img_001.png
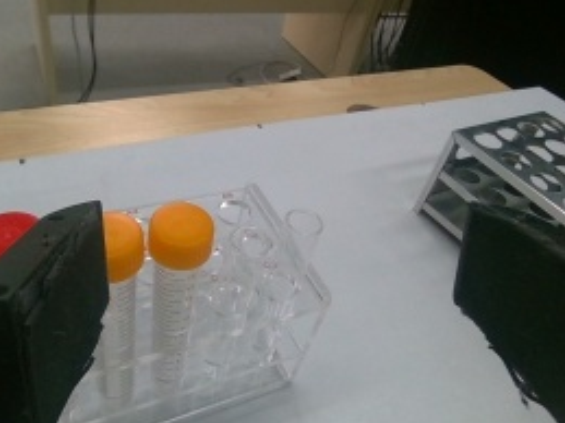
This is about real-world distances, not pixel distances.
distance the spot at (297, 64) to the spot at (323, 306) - 2.0 m
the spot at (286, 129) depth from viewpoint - 0.4 m
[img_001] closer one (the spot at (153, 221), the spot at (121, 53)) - the spot at (153, 221)
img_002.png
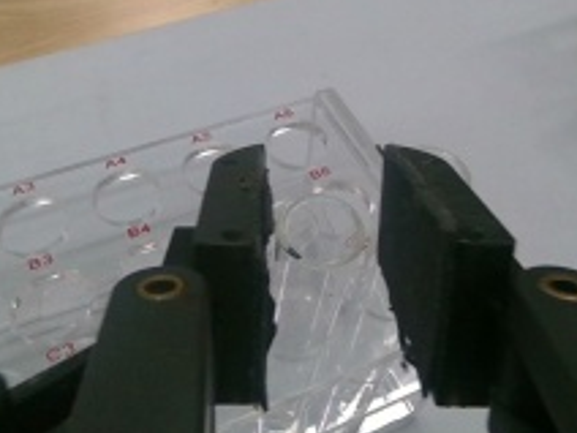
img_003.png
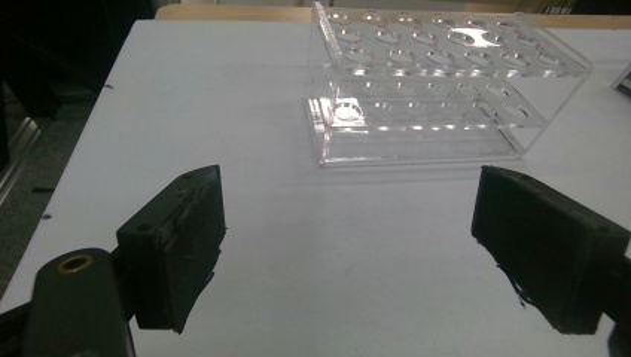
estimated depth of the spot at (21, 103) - 1.1 m
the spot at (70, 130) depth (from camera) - 1.2 m
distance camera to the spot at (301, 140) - 0.2 m
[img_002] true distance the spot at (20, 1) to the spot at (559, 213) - 0.3 m
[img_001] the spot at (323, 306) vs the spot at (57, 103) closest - the spot at (323, 306)
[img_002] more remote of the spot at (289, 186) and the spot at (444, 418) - the spot at (444, 418)
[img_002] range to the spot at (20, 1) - 0.3 m
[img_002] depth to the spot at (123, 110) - 0.3 m
